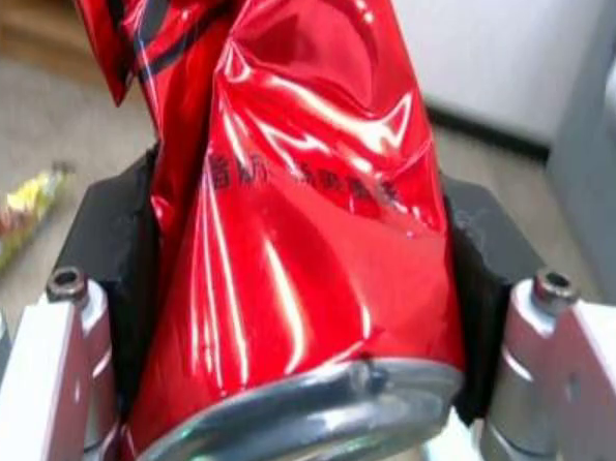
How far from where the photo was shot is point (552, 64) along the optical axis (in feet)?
3.93

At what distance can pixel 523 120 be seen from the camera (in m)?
1.25

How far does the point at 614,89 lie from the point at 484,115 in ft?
1.14

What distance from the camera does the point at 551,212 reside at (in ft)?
3.51

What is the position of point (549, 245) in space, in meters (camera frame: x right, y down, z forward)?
(0.419, 0.017, 0.963)

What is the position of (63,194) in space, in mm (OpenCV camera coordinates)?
(-338, -36, 654)

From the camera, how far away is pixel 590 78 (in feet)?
3.44

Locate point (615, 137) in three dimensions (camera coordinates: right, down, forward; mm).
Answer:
(506, -119, 915)

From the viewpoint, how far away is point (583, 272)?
0.93 m

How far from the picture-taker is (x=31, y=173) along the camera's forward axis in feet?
2.26

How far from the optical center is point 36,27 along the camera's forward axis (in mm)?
914

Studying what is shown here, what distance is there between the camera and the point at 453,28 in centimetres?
119.2

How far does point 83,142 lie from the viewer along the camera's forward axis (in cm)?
78.3
